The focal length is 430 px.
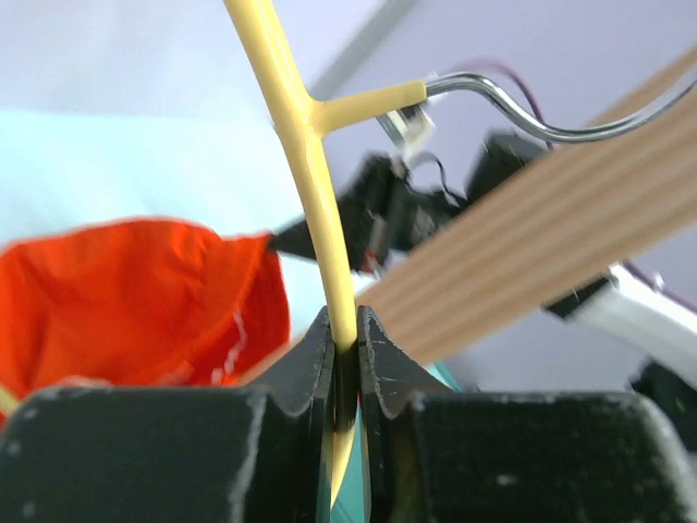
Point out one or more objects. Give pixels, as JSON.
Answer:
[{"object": "silver hook", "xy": [512, 104]}]

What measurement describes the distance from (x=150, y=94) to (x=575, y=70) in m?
0.704

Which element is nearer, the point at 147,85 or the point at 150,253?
the point at 150,253

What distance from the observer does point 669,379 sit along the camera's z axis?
1.504ft

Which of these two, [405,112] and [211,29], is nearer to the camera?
[405,112]

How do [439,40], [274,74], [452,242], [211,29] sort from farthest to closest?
[439,40], [211,29], [452,242], [274,74]

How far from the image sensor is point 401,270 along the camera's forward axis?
0.198m

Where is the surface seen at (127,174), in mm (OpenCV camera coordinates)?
(-323, -130, 608)

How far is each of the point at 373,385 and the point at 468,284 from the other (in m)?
0.110

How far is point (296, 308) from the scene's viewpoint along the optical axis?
69.1 centimetres

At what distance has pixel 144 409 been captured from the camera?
0.033m

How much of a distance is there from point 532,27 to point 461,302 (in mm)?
762

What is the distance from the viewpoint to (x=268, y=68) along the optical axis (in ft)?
0.273

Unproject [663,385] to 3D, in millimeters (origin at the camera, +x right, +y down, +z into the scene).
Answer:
(342, 132, 462)

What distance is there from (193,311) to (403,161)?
23.6cm

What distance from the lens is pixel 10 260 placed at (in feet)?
1.192

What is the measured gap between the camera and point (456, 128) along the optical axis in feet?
2.755

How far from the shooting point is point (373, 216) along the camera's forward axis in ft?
1.193
